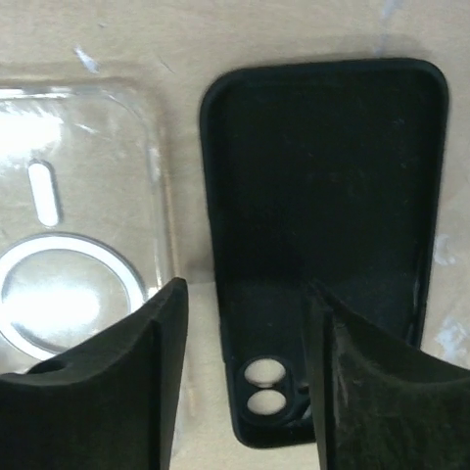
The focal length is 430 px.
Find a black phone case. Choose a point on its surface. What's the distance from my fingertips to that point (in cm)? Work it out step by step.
Where the fingertips would meet: pixel (244, 285), depth ≈ 15.0 cm
Black phone case: pixel (322, 132), depth ≈ 13.4 cm
Ahead = object depth - fingertip depth = 13.4 - 15.0 = -1.6 cm
Right of the fingertips ≈ 2.5 cm
Down from the fingertips ≈ -5.0 cm
Straight-line distance = √(ahead² + right² + down²) = √((-1.6)² + 2.5² + (-5.0)²) = 5.8 cm
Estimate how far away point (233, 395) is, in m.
0.179
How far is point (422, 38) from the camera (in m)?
0.128
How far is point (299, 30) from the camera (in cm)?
12.4
